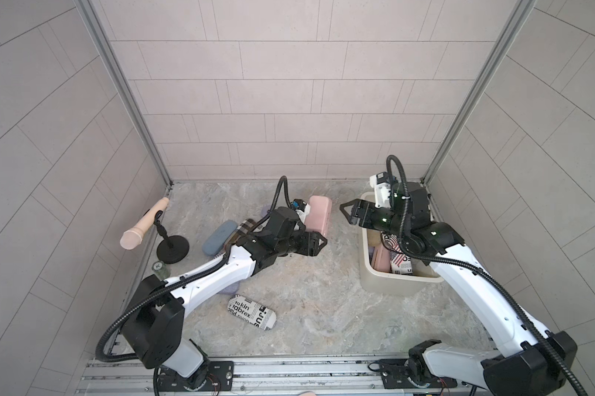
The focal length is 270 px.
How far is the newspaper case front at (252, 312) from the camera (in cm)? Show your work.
True size ≈ 16.1 cm
Edges: (229, 299), (275, 324)
Size in the image = sqrt((275 - 229)^2 + (324 - 299)^2) = 52 px
Distance = focal length * true size / size in the image = 270 * 16.1 / 52 = 83.6 cm
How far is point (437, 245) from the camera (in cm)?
51.0
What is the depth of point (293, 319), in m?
0.842
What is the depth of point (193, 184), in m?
1.215
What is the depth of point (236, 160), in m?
1.175
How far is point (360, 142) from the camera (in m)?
1.115
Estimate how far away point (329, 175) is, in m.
1.256
